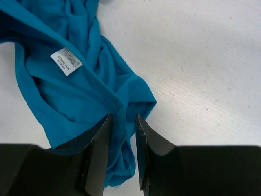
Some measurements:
[request] The neck label at (x=66, y=61) is how far from the t-shirt at (x=69, y=94) (centimeters)? Reply in plain English.
[reply] About 3.6 cm, straight-line.
[request] What's the distance to the t-shirt at (x=69, y=94) from the camera position (centimeters)? Reply in plain English.
[reply] Somewhere near 18.1 cm.
[request] Depth ordering question: the surface at (x=28, y=54) in front of the neck label at (x=66, y=61) relative to the camera?
[reply] no
[request] Is the surface at (x=116, y=107) out past 40 cm from the camera?
[reply] no
[request] Has the surface at (x=165, y=83) got more than 40 cm of space between it and the camera?
[reply] no
[request] How far is the surface at (x=168, y=110) from where the picture was taken (centimeters)? Reply in plain English.
[reply] 21.7 cm from the camera.
